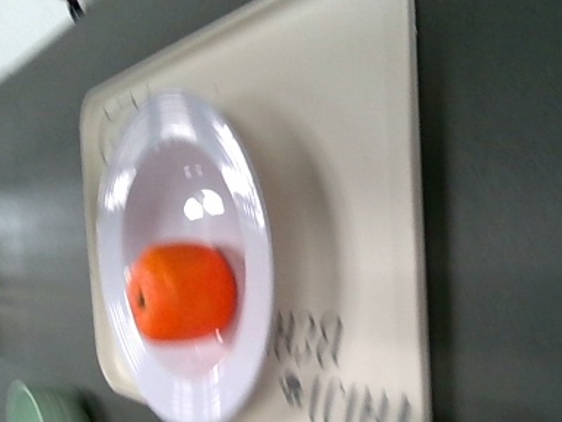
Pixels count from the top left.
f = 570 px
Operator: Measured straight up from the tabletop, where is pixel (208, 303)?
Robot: approx. 1.2 inches
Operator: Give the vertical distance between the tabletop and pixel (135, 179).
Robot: approx. 0.8 inches
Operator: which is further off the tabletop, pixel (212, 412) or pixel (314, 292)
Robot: pixel (212, 412)
